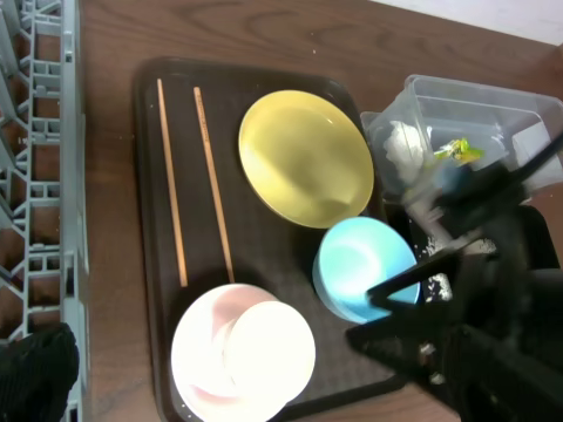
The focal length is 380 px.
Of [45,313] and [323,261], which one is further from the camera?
[323,261]

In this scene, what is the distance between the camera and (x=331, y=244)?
0.428 m

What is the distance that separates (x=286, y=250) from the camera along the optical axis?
0.431 m

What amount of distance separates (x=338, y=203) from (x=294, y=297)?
0.132 meters

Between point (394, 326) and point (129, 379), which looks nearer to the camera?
point (394, 326)

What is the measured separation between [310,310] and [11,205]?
30.9cm

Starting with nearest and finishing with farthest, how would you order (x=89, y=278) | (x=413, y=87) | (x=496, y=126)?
1. (x=89, y=278)
2. (x=413, y=87)
3. (x=496, y=126)

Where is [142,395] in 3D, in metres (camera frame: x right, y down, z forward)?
(-0.122, 0.162, 0.325)

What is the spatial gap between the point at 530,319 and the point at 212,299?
227mm

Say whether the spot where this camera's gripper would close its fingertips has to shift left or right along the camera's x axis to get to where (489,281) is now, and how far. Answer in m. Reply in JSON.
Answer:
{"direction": "right", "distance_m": 0.115}

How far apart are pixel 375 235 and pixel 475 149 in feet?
0.907

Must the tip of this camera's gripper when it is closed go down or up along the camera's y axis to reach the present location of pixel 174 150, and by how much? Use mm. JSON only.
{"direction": "up", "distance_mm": 100}

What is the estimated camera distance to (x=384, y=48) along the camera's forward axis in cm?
63.4

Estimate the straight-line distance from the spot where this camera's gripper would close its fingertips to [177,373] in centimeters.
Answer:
23.4

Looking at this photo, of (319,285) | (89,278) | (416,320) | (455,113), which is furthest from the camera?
(455,113)

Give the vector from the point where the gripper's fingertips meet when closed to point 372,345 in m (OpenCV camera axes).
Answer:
(0.064, 0.050, 0.146)

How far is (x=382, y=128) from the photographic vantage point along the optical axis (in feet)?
1.753

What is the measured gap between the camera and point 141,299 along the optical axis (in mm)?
350

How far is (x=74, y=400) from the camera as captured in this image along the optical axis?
22.1 centimetres

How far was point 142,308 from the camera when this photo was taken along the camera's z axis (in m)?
0.348

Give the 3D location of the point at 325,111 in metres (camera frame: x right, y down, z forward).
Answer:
(0.057, -0.130, 0.504)

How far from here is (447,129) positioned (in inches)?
23.57

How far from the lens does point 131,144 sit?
396 millimetres

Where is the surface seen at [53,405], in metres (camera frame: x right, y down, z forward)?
(-0.053, 0.045, 0.085)

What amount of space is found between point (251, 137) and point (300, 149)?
0.222ft

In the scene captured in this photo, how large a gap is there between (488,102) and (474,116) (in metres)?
0.038

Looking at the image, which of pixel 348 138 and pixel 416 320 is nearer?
pixel 416 320
